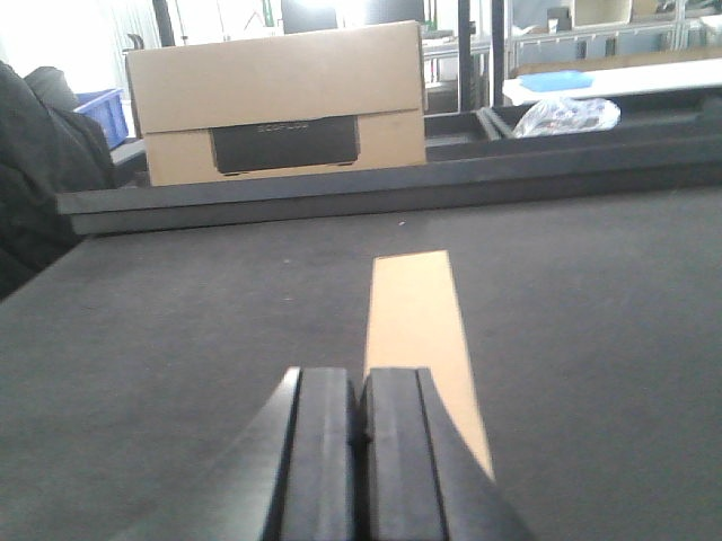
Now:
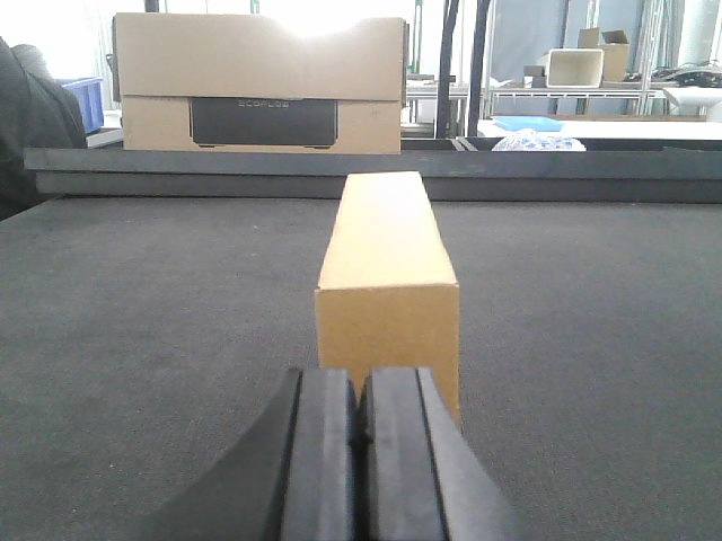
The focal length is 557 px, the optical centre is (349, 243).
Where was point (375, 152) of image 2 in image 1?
[399, 163]
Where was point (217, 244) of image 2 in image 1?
[251, 287]
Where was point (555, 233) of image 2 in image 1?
[592, 242]
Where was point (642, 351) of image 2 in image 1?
[690, 401]
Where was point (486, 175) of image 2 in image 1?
[516, 176]
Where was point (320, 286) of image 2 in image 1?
hidden
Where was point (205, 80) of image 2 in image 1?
[222, 110]
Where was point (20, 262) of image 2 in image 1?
[67, 326]
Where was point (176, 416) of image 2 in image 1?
hidden
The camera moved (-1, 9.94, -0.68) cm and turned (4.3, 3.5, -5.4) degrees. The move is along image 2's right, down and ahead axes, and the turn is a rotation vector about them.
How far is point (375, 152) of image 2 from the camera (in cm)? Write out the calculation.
In image 1: (399, 163)
Lens distortion: small
Corrected for the turn = (399, 163) rotated by (-4.3, -3.5, 5.4) degrees = (370, 209)
Shift in y = 209 - 152 = 57 px
Pixels from centre = 209 - 243 = -34 px
Depth = (focal length × move down - pixels from centre × move ahead) / shift = (557 × 9.94 - (-34) × (-0.68)) / 57 = (5536.58 - 23.12) / 57 = 5513.46 / 57 = 96.7 cm
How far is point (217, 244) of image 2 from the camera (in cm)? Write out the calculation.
In image 1: (251, 287)
Lens distortion: small
Corrected for the turn = (251, 287) rotated by (-4.3, -3.5, 5.4) degrees = (209, 319)
Shift in y = 319 - 244 = 75 px
Pixels from centre = 319 - 243 = 76 px
Depth = (focal length × move down - pixels from centre × move ahead) / shift = (557 × 9.94 - 76 × (-0.68)) / 75 = (5536.58 - (-51.68)) / 75 = 5588.26 / 75 = 74.5 cm
